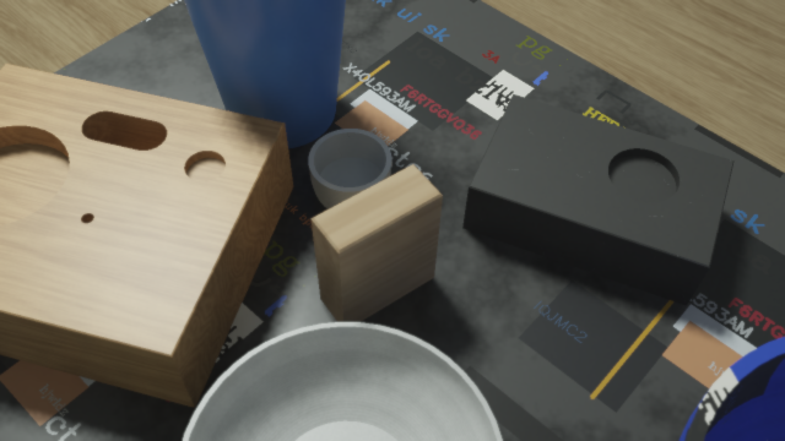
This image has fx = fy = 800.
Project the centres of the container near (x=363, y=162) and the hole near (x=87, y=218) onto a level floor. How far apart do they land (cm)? 10.4
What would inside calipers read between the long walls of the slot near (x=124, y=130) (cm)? 1.6
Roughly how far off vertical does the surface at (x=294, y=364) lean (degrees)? 38
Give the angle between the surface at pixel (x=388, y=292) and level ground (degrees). 90
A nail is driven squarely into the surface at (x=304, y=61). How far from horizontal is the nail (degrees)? 6
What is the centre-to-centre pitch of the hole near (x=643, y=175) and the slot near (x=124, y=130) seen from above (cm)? 20.5
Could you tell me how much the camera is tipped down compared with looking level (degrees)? 54
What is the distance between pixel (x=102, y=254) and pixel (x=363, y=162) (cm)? 12.1
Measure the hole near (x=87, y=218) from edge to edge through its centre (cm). 0.5
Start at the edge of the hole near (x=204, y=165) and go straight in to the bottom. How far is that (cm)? 0.4
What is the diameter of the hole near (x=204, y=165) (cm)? 1.6
